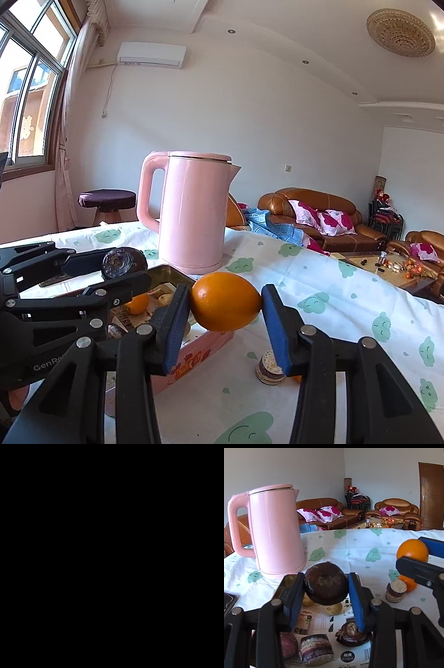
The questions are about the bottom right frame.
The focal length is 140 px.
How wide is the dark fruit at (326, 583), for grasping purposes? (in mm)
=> 36 mm
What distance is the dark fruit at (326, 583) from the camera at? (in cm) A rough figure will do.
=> I'd say 10 cm.
